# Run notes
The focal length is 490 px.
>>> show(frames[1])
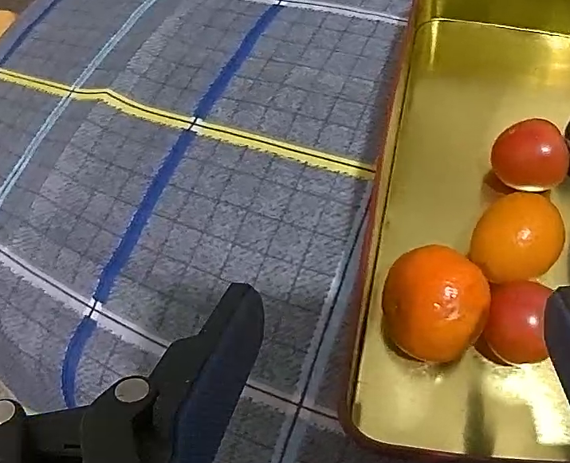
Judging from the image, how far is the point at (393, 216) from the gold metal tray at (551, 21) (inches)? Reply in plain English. It comes to 6.0 in.
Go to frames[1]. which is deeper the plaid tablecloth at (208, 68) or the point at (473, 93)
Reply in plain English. The plaid tablecloth at (208, 68), by depth.
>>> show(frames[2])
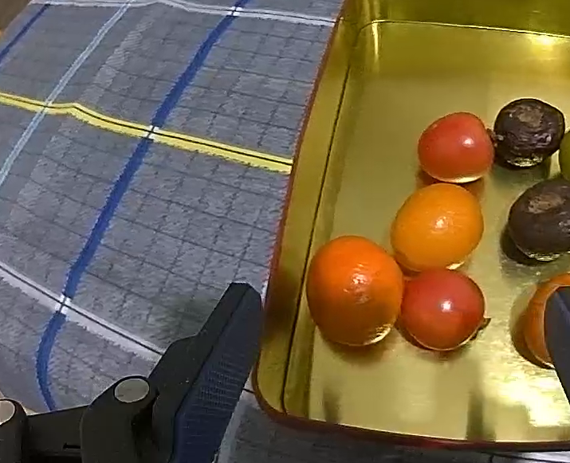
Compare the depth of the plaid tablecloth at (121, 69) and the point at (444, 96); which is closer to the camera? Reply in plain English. It's the point at (444, 96).
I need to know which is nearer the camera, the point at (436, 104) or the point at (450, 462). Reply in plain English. the point at (450, 462)
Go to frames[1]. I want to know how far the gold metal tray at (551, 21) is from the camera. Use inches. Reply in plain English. 9.0 in from the camera.
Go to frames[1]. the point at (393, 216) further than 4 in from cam yep
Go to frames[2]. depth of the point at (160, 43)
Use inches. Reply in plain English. Approximately 12.2 in.
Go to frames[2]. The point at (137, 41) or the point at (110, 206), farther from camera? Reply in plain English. The point at (137, 41) is further away.
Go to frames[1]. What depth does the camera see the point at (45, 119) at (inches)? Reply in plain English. Looks like 11.1 in.
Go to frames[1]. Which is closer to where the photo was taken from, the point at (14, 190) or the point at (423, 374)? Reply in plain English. It looks like the point at (423, 374) is nearer.
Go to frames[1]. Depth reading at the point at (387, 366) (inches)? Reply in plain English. 7.0 in or so.
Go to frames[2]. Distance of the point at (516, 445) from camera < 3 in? nope
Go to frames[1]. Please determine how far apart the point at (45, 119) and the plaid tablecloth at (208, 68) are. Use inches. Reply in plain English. They're about 4.5 in apart.
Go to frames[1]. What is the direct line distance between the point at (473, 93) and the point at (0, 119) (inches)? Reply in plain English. Roughly 11.9 in in a straight line.
